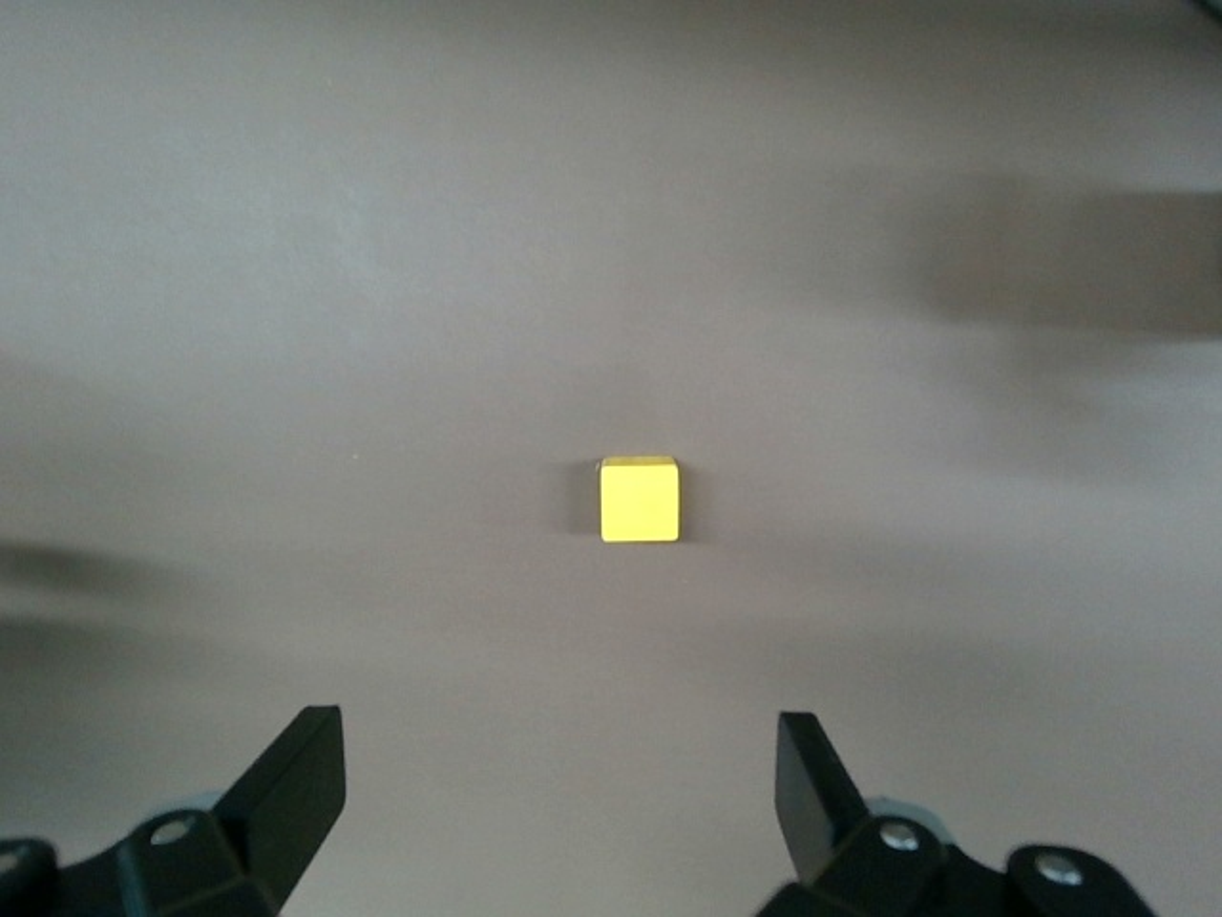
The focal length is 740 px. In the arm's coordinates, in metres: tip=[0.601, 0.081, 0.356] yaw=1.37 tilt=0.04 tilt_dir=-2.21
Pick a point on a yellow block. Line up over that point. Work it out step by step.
Yellow block: at (638, 486)
Where the gripper would land: (612, 507)
Gap right in the picture ≈ 0.017 m
Gap up in the picture ≈ 0.014 m
Picture right, in the arm's axes = (cos(yaw), sin(yaw)) = (cos(1.37), sin(1.37)) = (0.199, 0.980)
Picture up, in the arm's axes = (-sin(yaw), cos(yaw)) = (-0.980, 0.199)
Move = gap right · picture right + gap up · picture up = 0.017 · (0.199, 0.980) + 0.014 · (-0.980, 0.199) = (-0.010, 0.019) m
Target = tip + move = (0.601, 0.081) + (-0.010, 0.019) = (0.591, 0.100) m
Length of the move = √((-0.010)² + 0.019²) = 0.021 m
Lined up to begin with (within 0.02 m)? 0.021 ≥ 0.02, so no
